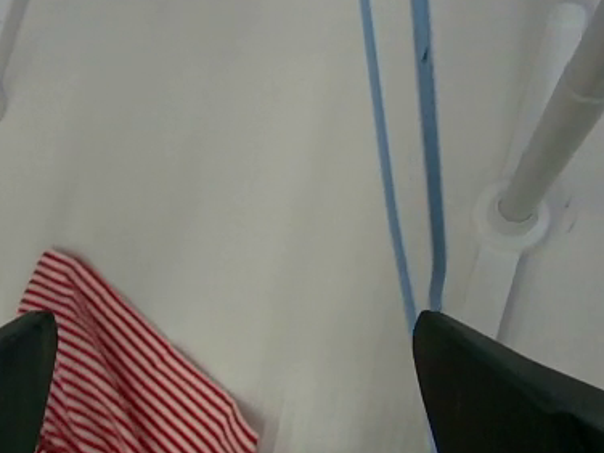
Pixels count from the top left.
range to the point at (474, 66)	0.555 m.
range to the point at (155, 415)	0.514 m.
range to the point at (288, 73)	0.578 m.
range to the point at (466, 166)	0.536 m.
